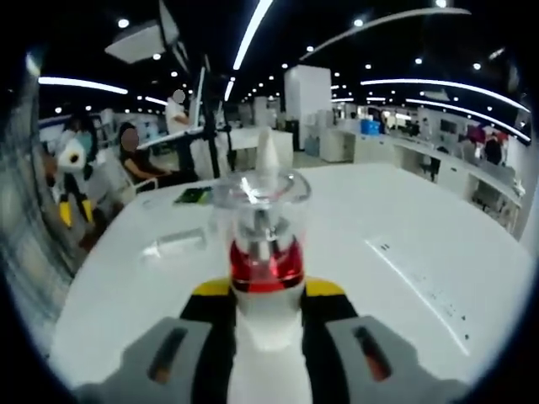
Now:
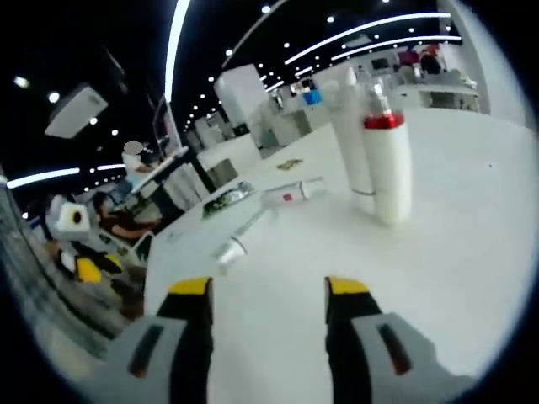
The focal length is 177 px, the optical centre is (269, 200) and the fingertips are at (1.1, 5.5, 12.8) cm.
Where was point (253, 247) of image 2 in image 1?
[171, 257]
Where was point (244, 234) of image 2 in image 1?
[167, 243]
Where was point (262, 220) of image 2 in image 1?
[188, 240]
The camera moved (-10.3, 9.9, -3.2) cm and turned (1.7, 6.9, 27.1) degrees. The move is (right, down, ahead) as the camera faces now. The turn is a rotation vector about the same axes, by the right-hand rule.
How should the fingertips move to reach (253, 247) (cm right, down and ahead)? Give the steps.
Same point in image 1: (171, 257)
Lens distortion: too large to triangulate
Estimated depth ≈ 25.8 cm
Right of the camera ≈ -2.4 cm
Down from the camera ≈ 7.1 cm
From the fingertips = (right, down, depth) - fingertips = (-2.4, 7.1, 25.8) - (1.1, 5.5, 12.8) = (-3.5, 1.6, 13.0) cm
Would closing now pinch that exact spot? no
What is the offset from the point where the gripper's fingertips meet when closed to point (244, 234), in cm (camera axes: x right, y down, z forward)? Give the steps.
Same point in image 1: (167, 243)
Lens distortion: too large to triangulate
Estimated depth ≈ 25.0 cm
Right of the camera = (x - centre x) · depth / focal length = (244 - 269) · 25.0 / 177 = -3.5 cm
Down from the camera = (y - centre y) · depth / focal length = (234 - 200) · 25.0 / 177 = 4.8 cm
From the fingertips = (right, down, depth) - fingertips = (-3.5, 4.8, 25.0) - (1.1, 5.5, 12.8) = (-4.6, -0.7, 12.2) cm
Would closing now pinch that exact spot? no
